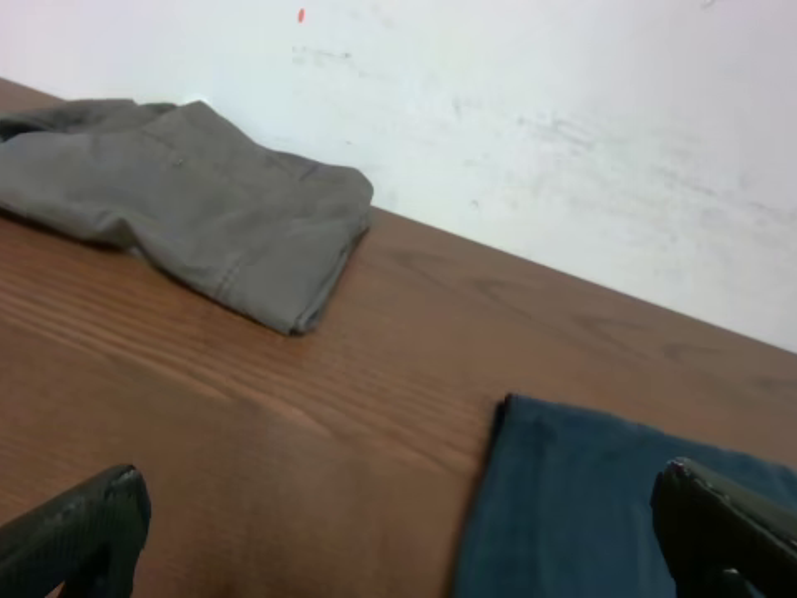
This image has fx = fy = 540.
Need to align with the blue cloth seen at x=616, y=515: what's my horizontal and vertical correction? A rough figure will do. Write numbers in words.
Right one hundred thirty-one millimetres and down one hundred eighty-nine millimetres
What forward advance puts the fingertips level with the blue cloth seen at x=616, y=515? A rough figure will do. Write numbers in words.
One hundred sixty-five millimetres
